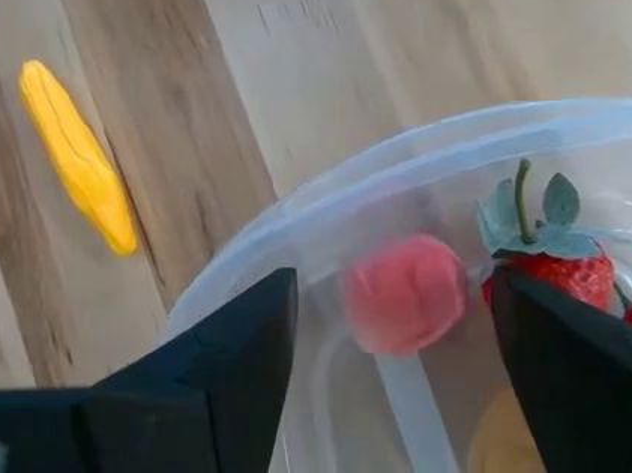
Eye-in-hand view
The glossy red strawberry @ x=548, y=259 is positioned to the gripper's right.
